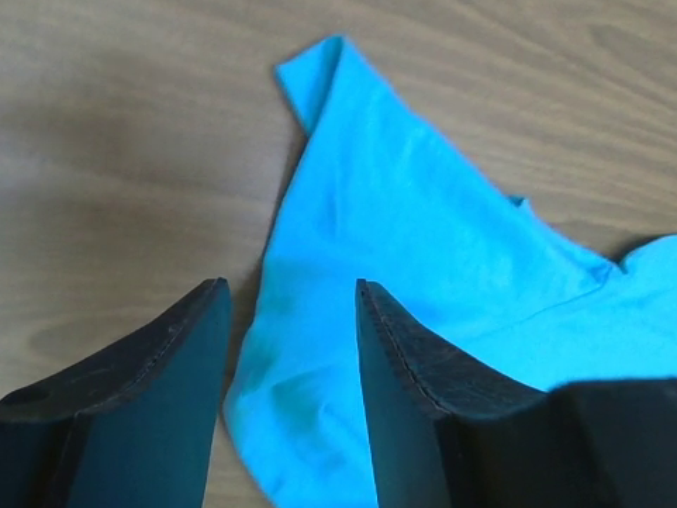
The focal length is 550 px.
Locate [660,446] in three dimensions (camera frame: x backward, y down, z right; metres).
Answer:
(-0.033, 0.011, 0.019)

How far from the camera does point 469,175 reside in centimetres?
22.8

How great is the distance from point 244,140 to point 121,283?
6.8cm

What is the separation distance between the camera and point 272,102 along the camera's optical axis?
0.661 ft

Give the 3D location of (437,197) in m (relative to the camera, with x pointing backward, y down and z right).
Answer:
(-0.228, -0.023, 0.040)

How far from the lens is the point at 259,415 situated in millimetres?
214

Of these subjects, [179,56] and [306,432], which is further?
[306,432]

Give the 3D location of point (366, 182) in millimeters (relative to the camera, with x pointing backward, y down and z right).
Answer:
(-217, -28, 11)

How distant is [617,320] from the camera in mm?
296

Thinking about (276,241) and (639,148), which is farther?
(639,148)

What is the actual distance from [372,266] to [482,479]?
0.175 m

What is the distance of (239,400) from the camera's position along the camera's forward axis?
0.209 m

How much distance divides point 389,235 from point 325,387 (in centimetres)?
6.6

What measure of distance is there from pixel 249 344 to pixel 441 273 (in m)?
0.086

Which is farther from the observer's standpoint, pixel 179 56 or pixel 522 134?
pixel 522 134

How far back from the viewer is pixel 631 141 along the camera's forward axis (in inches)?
11.12

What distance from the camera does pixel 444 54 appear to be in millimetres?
227

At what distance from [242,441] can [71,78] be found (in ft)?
0.476

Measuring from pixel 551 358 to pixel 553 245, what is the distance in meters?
0.062

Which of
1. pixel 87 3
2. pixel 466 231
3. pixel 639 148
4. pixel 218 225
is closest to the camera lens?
pixel 87 3

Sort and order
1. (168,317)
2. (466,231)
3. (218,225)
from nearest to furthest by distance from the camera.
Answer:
(168,317) < (218,225) < (466,231)

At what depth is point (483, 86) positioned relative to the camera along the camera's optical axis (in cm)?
23.8

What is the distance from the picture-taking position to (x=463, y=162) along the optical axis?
0.227m
